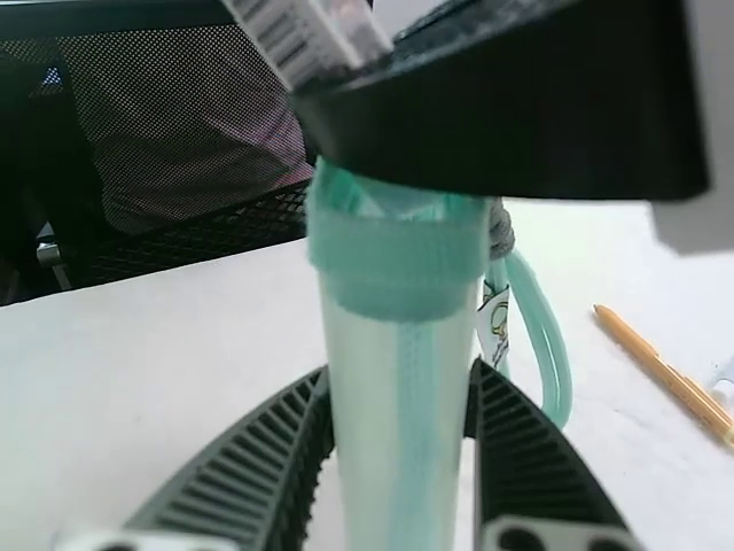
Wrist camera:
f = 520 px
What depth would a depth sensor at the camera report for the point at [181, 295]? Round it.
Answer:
0.36 meters
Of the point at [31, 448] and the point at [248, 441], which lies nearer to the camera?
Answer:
the point at [248, 441]
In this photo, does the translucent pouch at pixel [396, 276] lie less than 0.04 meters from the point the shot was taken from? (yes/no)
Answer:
no
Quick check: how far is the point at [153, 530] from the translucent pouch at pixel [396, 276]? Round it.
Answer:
0.05 meters
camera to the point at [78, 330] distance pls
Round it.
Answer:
0.34 meters
